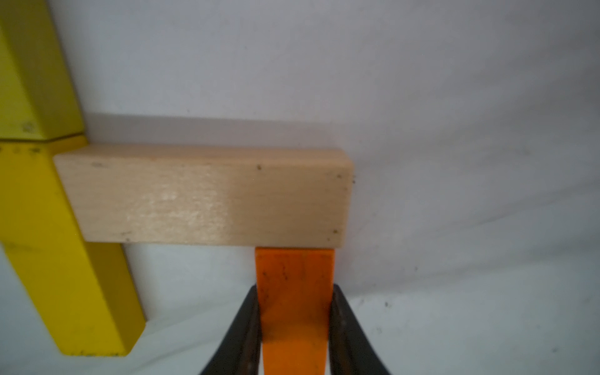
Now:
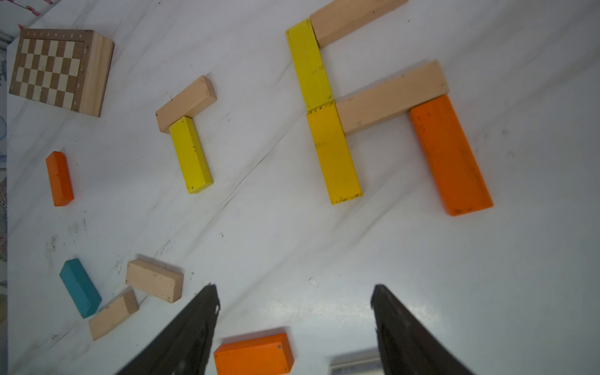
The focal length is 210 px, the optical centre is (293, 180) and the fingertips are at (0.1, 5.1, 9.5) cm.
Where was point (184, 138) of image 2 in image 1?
out of view
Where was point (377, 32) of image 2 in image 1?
out of view
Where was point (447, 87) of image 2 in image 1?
[341, 237]
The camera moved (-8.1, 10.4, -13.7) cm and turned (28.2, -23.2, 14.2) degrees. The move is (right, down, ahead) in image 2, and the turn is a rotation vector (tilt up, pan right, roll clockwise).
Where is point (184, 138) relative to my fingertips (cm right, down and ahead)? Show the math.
In image 1: out of view, so can't triangulate
Estimated depth: about 26.7 cm
Right of the camera: about -13.8 cm
Down from the camera: about -5.0 cm
From the fingertips = (right, down, depth) - fingertips = (-13.8, -5.0, 26.7) - (0.1, 5.1, 9.5) = (-13.9, -10.1, 17.2) cm
Between the fingers? no
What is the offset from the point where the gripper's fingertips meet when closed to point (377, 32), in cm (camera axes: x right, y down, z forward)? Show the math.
In image 1: out of view, so can't triangulate
Estimated depth: about 20.8 cm
Right of the camera: about 8.4 cm
Down from the camera: about -13.7 cm
From the fingertips = (right, down, depth) - fingertips = (8.4, -13.7, 20.8) - (0.1, 5.1, 9.5) = (8.3, -18.8, 11.3) cm
Between the fingers? no
